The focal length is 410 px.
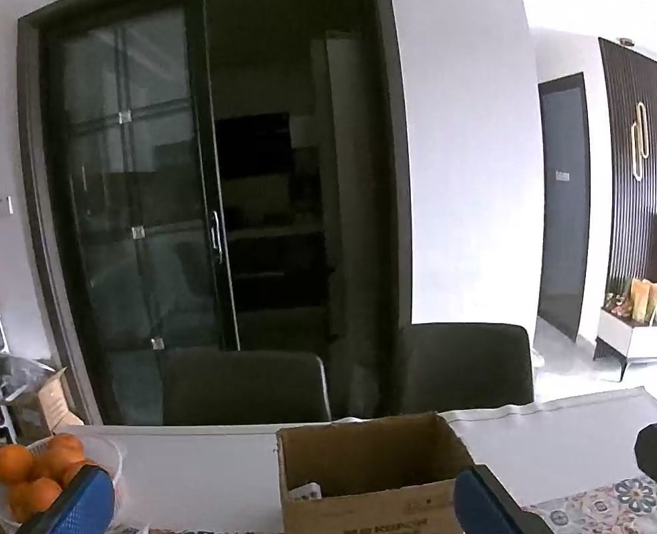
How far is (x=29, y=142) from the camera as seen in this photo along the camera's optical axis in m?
1.381

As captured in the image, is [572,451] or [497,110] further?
[497,110]

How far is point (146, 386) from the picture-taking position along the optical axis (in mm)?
1786

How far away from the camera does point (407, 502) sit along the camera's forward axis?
1.321ft

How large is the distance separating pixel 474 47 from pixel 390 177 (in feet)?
2.232

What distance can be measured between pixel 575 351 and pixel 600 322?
1.194ft

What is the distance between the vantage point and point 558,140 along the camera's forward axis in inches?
127.93

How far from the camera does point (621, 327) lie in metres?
2.271

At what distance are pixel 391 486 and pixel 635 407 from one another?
685 millimetres

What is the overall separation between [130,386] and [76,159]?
44.03 inches

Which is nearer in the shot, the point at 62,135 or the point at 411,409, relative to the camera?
the point at 411,409

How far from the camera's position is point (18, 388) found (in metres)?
1.403

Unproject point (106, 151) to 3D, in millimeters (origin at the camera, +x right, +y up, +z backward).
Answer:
(-916, 538, -1542)

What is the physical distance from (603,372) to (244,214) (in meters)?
2.563

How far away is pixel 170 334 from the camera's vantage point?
173.2 cm

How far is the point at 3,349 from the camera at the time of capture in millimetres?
1493

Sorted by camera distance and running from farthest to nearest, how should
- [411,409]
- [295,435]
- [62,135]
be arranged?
[62,135]
[411,409]
[295,435]

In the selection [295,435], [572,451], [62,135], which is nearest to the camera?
[295,435]

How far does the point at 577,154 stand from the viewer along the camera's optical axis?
298.0 centimetres

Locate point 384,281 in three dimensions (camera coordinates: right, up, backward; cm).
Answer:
(24.9, -5.9, -183.0)

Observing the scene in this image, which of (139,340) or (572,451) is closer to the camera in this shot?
(572,451)

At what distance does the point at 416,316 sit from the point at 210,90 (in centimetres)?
124.5

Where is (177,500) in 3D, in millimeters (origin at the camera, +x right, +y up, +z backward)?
(-248, -379, -567)
